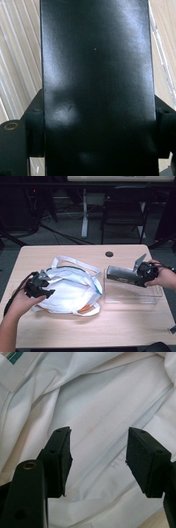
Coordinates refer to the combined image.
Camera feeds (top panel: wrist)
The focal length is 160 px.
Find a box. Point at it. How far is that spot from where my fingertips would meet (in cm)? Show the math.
Where the fingertips would meet: pixel (91, 97), depth ≈ 11.2 cm
Box: pixel (96, 84), depth ≈ 7.2 cm
Forward = object depth − fingertip depth = 7.2 − 11.2 = -4.0 cm
Right of the fingertips ≈ -0.1 cm
Down from the fingertips ≈ -0.8 cm
Total distance = √(forward² + right² + down²) = √((-4.0)² + (-0.1)² + (-0.8)²) = 4.1 cm
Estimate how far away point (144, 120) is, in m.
0.07
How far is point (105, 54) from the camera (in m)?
0.07
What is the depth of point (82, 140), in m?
0.07
